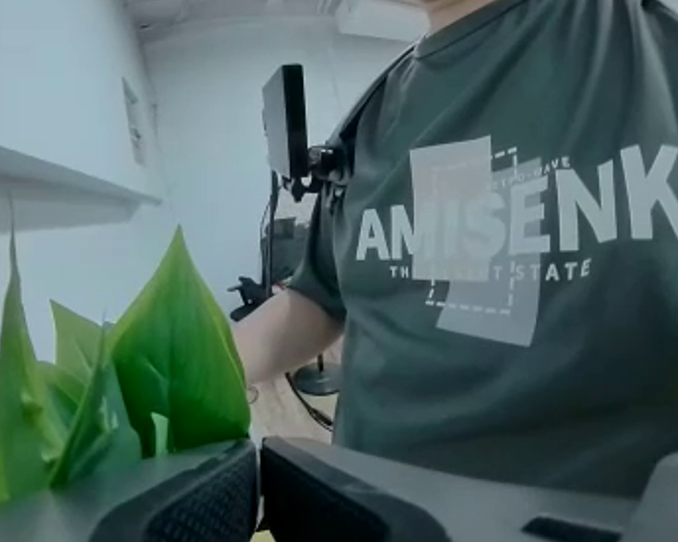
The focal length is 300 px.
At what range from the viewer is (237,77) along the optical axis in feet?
7.53

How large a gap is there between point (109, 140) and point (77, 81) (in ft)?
1.14

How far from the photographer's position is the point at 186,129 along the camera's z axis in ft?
7.32

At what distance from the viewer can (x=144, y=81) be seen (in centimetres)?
190.5

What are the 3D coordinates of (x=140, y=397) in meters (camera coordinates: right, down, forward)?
(-0.070, 0.047, 0.086)

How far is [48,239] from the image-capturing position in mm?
672

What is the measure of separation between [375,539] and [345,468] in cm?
2.6

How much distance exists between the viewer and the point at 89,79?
83.7 cm

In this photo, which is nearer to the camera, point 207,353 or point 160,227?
point 207,353

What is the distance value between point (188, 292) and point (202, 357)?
0.02m

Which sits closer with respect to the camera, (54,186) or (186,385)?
(186,385)

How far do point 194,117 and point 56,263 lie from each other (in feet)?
6.72

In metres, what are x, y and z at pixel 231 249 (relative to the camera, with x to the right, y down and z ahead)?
(-0.941, -0.206, 2.514)

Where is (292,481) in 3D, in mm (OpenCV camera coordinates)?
(-11, 66, 79)

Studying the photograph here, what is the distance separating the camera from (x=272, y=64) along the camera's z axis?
2.38 meters

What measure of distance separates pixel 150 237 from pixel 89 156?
52.37 inches

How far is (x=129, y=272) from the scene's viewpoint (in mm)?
1422

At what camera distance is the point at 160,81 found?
6.850ft

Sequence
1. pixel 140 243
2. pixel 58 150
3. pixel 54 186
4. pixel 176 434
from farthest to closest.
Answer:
pixel 140 243, pixel 54 186, pixel 58 150, pixel 176 434

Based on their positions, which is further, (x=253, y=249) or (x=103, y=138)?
(x=253, y=249)

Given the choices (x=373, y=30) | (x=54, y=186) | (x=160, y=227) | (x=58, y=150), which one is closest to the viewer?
(x=58, y=150)

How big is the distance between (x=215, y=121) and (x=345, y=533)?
282.6 centimetres

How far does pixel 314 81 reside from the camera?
2.52 m
